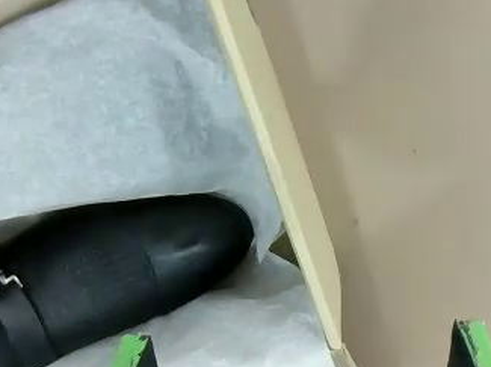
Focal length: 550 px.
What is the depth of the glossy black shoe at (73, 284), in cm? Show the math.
Physical size ≈ 7.3 cm
Opposite edges: (45, 220), (98, 341)
Size in pixels = √((98 − 45)² + (341 − 220)²) = 132 px
Depth = focal length × physical size / size in pixels = 550 × 7.3 / 132 = 30.4 cm
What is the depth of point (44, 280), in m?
0.28
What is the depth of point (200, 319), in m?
0.28
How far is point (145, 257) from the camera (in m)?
0.28
